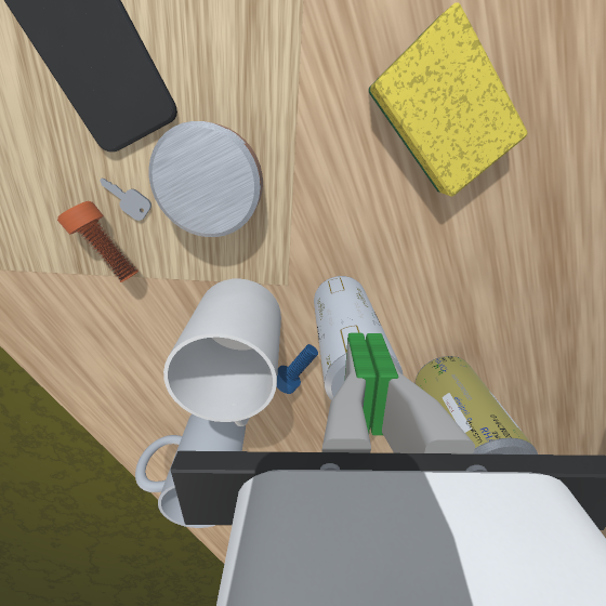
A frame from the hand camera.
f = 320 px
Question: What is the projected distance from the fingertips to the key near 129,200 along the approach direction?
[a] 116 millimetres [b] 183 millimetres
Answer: [b] 183 millimetres

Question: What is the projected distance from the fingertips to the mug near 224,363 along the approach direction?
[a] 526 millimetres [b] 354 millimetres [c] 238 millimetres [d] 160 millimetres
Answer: [d] 160 millimetres

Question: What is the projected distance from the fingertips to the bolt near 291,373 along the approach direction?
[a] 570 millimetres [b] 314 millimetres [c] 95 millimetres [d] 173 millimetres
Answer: [d] 173 millimetres

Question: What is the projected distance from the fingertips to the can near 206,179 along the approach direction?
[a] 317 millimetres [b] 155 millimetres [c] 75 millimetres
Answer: [b] 155 millimetres

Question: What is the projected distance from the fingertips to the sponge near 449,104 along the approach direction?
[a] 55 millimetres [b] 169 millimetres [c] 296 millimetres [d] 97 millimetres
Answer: [b] 169 millimetres

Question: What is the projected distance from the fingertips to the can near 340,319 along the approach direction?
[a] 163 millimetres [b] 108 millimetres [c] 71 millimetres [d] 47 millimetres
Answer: [b] 108 millimetres

